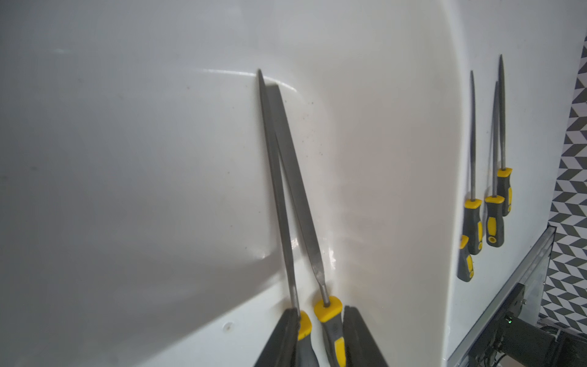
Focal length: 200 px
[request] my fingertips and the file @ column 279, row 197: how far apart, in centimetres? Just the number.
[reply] 5.0
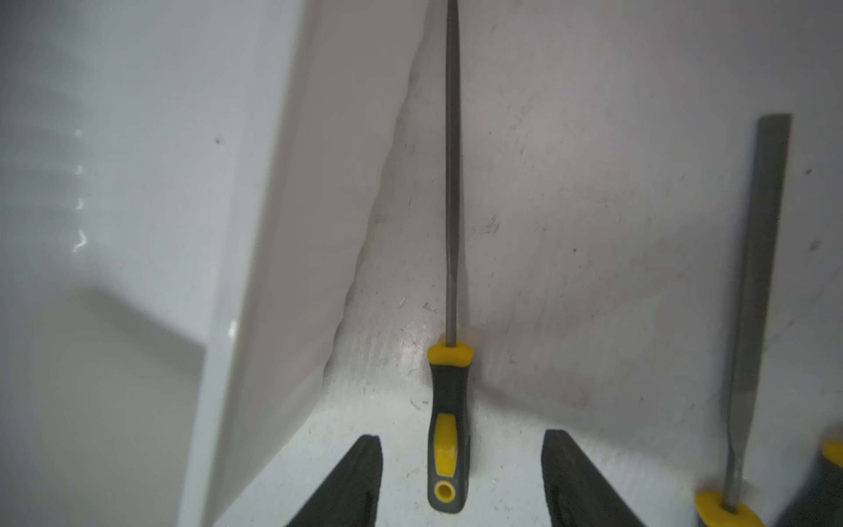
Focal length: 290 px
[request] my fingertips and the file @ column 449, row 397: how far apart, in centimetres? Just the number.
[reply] 1.8
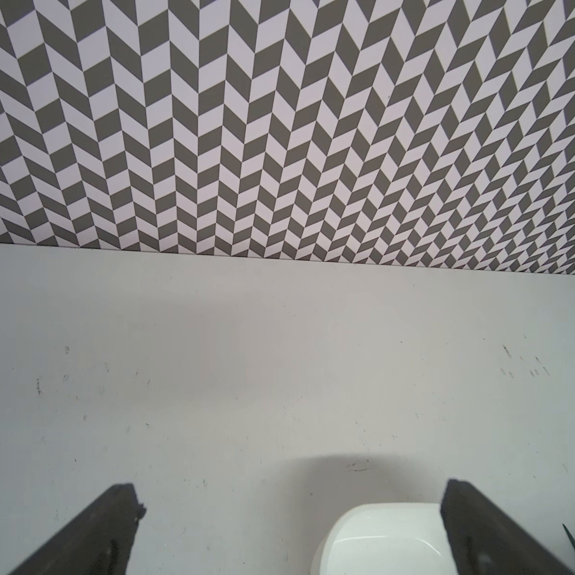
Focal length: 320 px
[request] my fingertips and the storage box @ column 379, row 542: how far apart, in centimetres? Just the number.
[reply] 29.5
